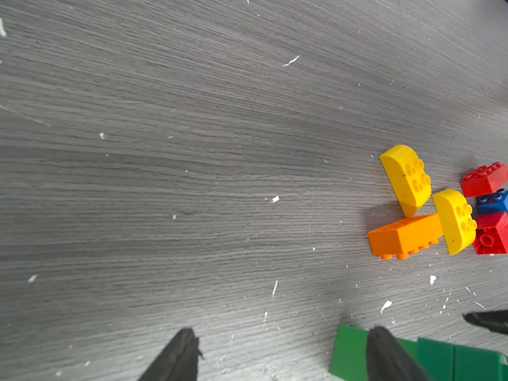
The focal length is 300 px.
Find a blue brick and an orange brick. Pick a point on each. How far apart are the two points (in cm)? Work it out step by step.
Blue brick: at (501, 202), depth ≈ 35.4 cm
Orange brick: at (400, 239), depth ≈ 23.2 cm
Offset in the image plane ≈ 17.1 cm
Depth offset = 35.4 − 23.2 = 12.2 cm
Total distance = √(offset in the image plane² + depth offset²) = √(17.1² + 12.2²) = 21.0 cm
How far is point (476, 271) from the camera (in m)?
0.343
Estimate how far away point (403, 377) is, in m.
0.074
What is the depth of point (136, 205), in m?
0.167
